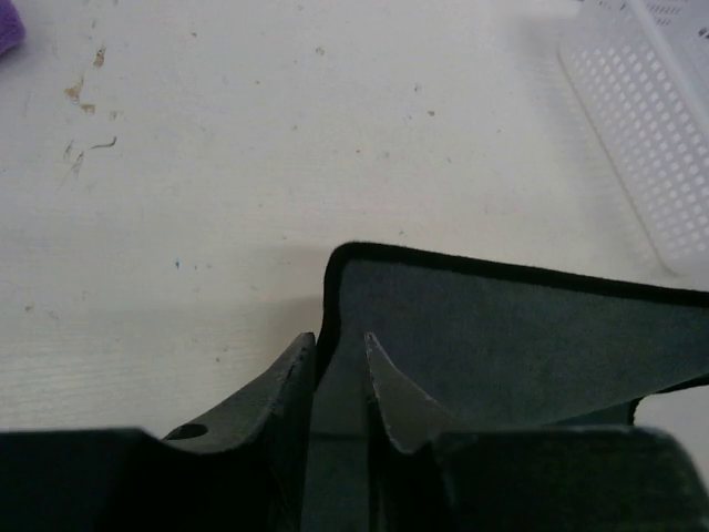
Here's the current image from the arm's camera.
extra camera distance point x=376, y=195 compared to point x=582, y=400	56 millimetres.
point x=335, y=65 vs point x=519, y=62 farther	Point x=519, y=62.
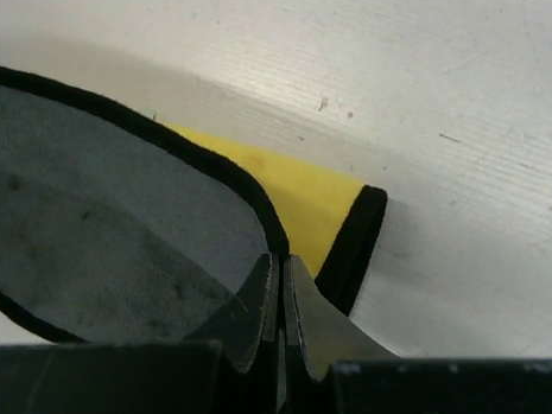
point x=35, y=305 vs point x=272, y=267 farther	Point x=35, y=305.
